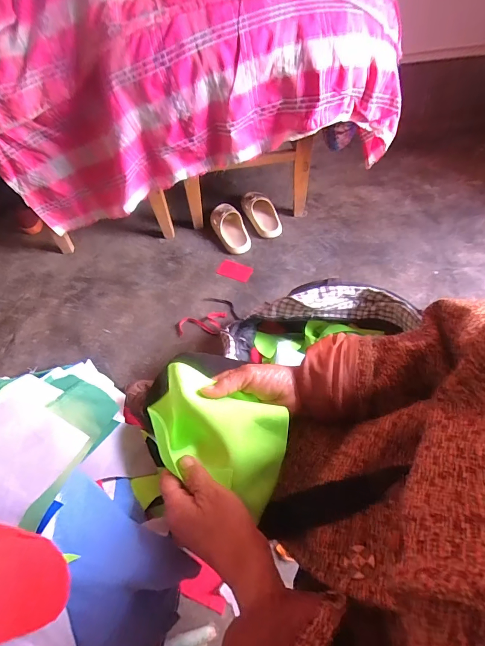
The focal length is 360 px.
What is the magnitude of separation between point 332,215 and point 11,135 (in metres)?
0.93

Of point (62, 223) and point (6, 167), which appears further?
point (62, 223)

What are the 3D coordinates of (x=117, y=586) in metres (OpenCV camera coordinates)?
(-0.098, 0.207, 0.281)

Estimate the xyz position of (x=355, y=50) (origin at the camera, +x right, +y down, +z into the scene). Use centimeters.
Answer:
(23.6, -57.2, 74.1)

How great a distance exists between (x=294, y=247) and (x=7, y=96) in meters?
0.81

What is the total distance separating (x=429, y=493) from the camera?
225mm

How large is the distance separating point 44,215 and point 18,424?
90.9 cm

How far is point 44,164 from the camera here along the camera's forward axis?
0.91m

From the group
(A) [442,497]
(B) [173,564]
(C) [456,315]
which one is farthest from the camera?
(C) [456,315]

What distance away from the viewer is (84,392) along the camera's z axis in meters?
0.38

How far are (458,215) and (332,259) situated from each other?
453mm

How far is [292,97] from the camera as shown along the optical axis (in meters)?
0.77

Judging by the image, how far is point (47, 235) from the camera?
1247 millimetres

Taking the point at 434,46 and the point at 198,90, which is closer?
the point at 198,90

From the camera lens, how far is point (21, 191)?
0.96m

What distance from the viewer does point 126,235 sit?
3.886 ft

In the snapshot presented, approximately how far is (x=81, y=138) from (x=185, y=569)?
36.64 inches

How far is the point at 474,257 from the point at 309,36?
2.508ft

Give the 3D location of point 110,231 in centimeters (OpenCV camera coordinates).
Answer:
(-44.5, -30.9, 118.9)

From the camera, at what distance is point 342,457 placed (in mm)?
343

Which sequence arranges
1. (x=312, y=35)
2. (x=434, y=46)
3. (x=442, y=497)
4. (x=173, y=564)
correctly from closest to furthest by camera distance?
(x=442, y=497) < (x=173, y=564) < (x=312, y=35) < (x=434, y=46)

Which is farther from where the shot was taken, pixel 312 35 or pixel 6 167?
pixel 6 167

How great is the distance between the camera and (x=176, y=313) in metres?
1.02
